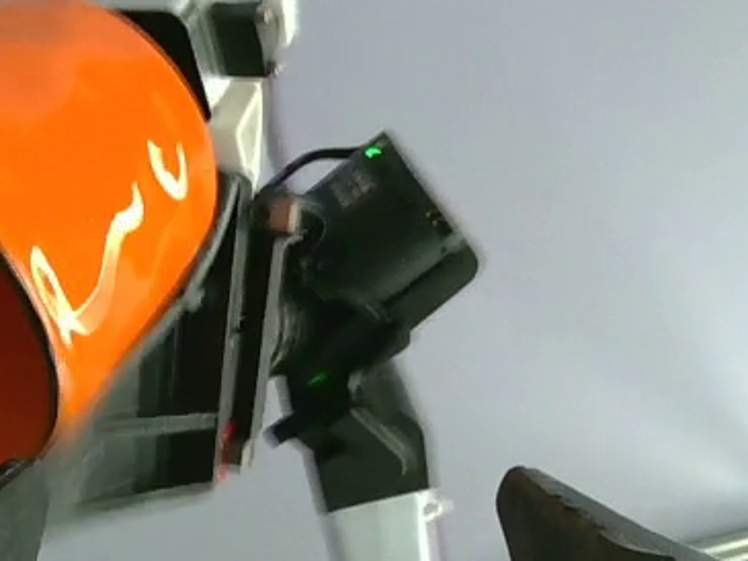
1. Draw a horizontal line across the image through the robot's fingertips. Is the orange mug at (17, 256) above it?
yes
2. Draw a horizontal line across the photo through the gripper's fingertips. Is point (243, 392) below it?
no
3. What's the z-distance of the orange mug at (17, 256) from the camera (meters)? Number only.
0.127
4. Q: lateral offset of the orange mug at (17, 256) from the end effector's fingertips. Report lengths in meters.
0.040 left
